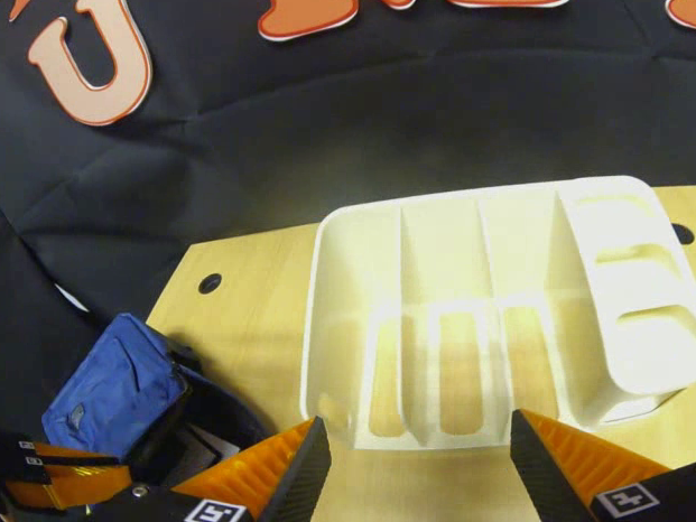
What's the camera depth reading for the spot at (x=126, y=197)? [m] Just the number.
0.58
i need the depth for the spot at (x=345, y=511)
[m] Just the number.
0.30
Please tell me the depth of the spot at (x=336, y=413) as seen from the camera. [m] Just the number.
0.35
